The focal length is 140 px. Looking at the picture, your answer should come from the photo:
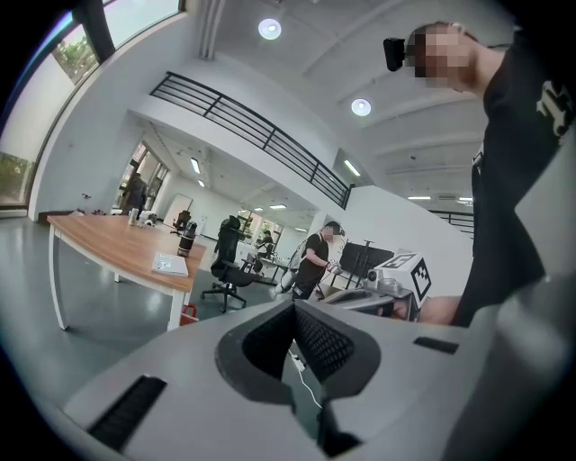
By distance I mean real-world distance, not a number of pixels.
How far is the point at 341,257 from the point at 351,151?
11.907ft

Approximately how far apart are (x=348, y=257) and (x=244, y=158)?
3.301 m

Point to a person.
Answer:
[316,262]

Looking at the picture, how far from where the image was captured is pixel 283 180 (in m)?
3.107

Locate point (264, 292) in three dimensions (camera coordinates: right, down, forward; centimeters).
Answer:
(-59.0, 132.7, 280.3)

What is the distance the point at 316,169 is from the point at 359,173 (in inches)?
97.71

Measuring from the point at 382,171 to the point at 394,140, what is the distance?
1.606m

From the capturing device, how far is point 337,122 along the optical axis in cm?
355.0

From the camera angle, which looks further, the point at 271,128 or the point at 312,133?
the point at 312,133

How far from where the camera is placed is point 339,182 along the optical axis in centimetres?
428.4

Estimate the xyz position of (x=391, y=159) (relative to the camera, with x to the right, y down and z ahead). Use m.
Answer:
(4.073, -2.943, 4.404)

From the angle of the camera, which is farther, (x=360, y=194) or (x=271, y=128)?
(x=360, y=194)

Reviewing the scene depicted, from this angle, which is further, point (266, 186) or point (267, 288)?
point (266, 186)

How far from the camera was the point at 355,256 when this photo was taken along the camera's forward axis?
300.7cm

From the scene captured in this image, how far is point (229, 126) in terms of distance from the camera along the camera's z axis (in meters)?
2.431

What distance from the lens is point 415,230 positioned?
235.2 centimetres

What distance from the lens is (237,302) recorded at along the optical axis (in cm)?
194.3

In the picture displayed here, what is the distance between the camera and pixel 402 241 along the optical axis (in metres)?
2.509
